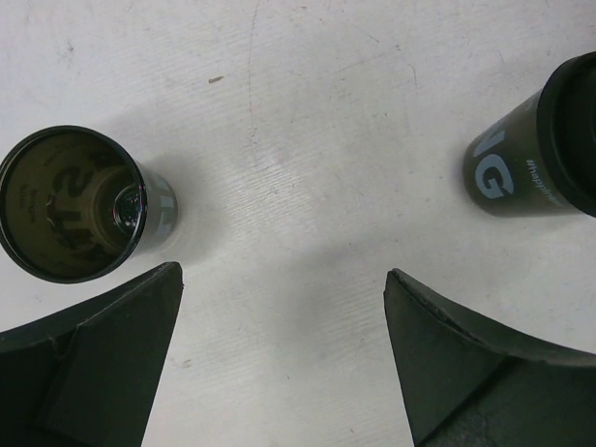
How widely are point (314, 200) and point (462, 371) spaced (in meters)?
0.230

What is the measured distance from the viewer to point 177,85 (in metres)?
0.307

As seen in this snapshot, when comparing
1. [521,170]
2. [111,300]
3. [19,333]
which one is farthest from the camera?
[521,170]

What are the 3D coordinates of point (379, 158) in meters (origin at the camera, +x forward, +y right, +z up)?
(0.300, 0.064, 0.051)

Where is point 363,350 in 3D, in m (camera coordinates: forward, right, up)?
(0.300, 0.052, -0.101)

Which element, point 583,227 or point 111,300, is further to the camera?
point 583,227

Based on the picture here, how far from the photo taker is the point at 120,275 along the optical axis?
30.7 centimetres

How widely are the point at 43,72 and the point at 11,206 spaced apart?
0.153 meters

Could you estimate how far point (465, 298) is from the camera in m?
0.297

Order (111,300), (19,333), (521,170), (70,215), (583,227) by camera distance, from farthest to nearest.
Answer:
1. (583,227)
2. (70,215)
3. (521,170)
4. (111,300)
5. (19,333)

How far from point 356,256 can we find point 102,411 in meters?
0.232

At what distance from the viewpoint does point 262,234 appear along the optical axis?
30.3 centimetres

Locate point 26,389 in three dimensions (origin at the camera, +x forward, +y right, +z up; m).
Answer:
(0.064, -0.047, -0.029)

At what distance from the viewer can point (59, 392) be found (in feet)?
0.241

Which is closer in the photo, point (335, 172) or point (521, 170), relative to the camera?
point (521, 170)

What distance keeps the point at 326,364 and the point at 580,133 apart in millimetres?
226

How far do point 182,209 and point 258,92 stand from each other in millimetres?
112

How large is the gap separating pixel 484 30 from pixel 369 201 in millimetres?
161

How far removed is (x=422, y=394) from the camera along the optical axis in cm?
10.3

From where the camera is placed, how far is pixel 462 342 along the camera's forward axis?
0.258ft

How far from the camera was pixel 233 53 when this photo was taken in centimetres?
30.5

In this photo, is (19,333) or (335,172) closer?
(19,333)

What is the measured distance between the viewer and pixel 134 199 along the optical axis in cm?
30.1
